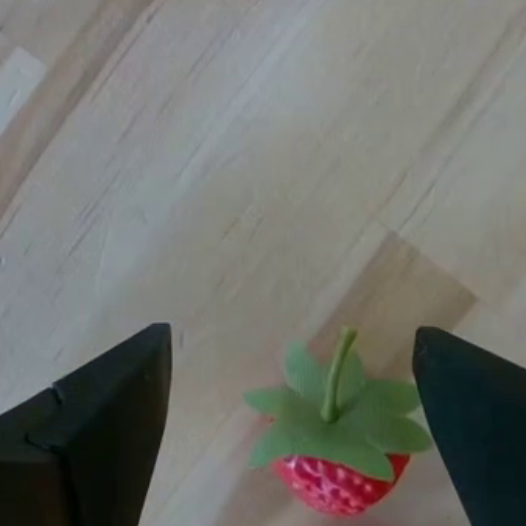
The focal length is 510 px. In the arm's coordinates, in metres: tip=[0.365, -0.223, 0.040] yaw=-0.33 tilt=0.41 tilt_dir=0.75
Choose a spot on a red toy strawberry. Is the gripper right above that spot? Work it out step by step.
Red toy strawberry: pixel (340, 442)
Going straight down, the gripper lands at: (265, 340)
Error right in the image ≈ 0.014 m
Error up in the image ≈ -0.023 m
Image right, in the arm's axes = (cos(yaw), sin(yaw)) = (cos(-0.33), sin(-0.33)) = (0.946, -0.324)
Image up, in the arm's axes = (-sin(yaw), cos(yaw)) = (0.324, 0.946)
Move = error right × image right + error up × image up = 0.014 × (0.946, -0.324) + (-0.023) × (0.324, 0.946) = (0.006, -0.026) m
Target = tip + move = (0.365, -0.223) + (0.006, -0.026) = (0.371, -0.249) m
Length of the move = √(0.006² + (-0.026)²) = 0.027 m
Lined up (within 0.02 m)? 0.027 ≥ 0.02, so no
